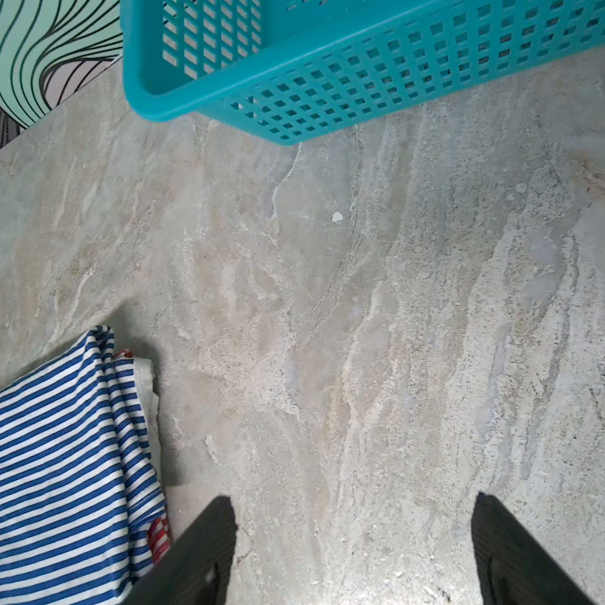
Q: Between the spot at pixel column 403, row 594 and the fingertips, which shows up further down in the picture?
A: the spot at pixel column 403, row 594
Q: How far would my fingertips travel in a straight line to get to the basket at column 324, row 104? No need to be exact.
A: about 22 centimetres
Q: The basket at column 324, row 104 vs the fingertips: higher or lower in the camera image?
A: higher
